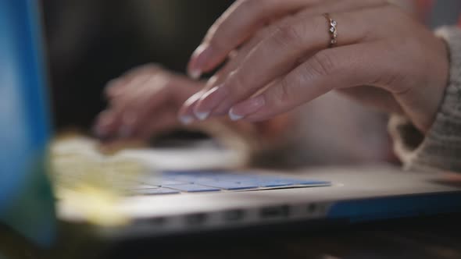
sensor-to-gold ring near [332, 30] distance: 30.2 cm
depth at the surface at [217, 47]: 34.9 cm
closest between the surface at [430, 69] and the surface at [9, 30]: the surface at [9, 30]
